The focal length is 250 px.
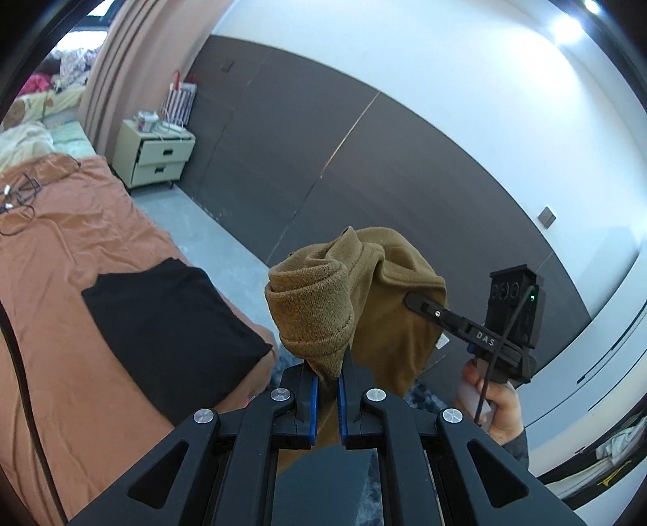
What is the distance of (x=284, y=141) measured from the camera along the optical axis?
1.148m

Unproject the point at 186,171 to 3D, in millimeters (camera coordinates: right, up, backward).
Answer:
(-966, 753, -1428)

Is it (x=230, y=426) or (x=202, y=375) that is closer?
(x=230, y=426)

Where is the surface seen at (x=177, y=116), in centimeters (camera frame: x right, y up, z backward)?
(-94.9, 105.5, -113.9)

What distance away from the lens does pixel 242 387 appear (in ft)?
1.317

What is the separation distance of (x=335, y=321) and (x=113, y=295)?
50.8cm

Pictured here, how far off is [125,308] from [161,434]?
24.4 centimetres

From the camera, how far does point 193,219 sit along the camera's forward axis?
1397 millimetres

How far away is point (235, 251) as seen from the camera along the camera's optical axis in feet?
4.656

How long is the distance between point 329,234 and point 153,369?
1071 millimetres

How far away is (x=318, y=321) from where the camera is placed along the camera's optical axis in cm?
9.2

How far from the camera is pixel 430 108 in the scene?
0.862 meters

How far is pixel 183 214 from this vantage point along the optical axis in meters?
1.367

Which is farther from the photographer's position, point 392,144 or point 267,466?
point 392,144

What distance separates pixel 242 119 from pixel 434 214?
116.8cm

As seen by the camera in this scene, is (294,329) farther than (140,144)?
No

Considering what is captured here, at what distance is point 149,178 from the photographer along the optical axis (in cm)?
116.5

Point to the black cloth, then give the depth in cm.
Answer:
(170, 324), 39.0 cm

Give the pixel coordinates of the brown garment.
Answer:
[364, 291]
